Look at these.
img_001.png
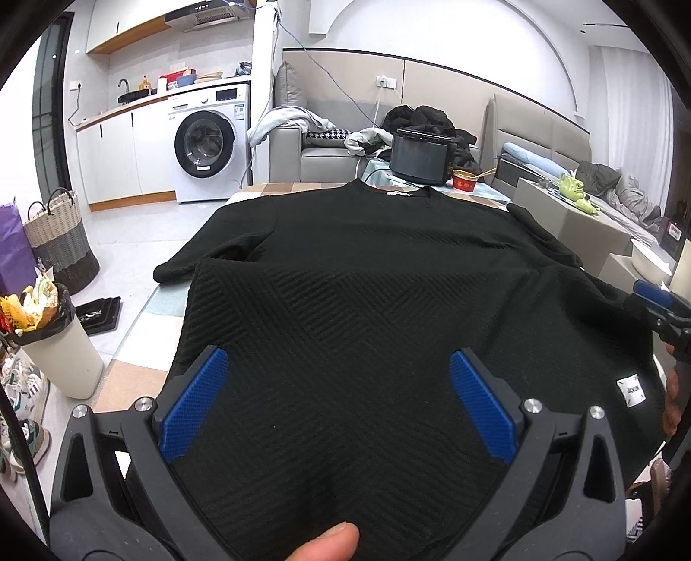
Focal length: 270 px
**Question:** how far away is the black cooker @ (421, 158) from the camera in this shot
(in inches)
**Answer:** 40.9

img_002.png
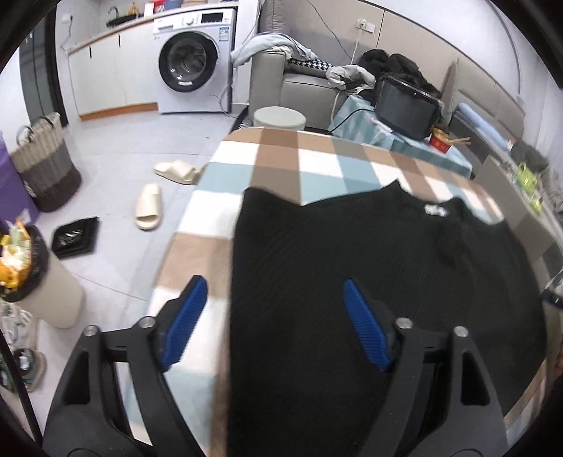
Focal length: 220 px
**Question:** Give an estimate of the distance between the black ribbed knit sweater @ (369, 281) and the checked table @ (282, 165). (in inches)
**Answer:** 7.8

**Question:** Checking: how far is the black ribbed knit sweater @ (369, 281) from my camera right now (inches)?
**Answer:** 7.3

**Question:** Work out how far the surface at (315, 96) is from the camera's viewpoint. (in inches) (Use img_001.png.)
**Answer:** 82.5

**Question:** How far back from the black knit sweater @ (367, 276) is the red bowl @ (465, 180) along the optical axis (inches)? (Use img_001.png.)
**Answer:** 32.4

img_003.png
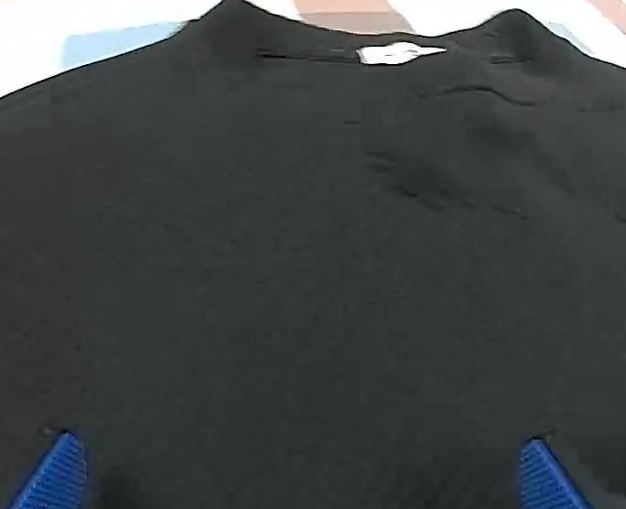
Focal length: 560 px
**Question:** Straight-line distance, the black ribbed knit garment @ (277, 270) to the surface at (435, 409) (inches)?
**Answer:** 2.4

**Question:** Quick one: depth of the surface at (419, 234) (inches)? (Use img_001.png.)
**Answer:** 15.1

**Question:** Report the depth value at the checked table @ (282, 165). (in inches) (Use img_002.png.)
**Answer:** 12.0

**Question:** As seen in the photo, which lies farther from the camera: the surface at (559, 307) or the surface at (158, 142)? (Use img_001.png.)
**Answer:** surface at (158, 142)

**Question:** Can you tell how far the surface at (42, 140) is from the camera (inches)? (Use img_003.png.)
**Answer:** 7.7

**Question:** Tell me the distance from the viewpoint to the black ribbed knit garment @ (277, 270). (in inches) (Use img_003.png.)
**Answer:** 6.7

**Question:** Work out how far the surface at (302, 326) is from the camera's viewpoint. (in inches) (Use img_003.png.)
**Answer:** 6.3

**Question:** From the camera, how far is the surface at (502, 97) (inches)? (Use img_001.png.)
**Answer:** 86.3

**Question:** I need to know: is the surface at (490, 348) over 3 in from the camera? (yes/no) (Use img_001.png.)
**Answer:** yes

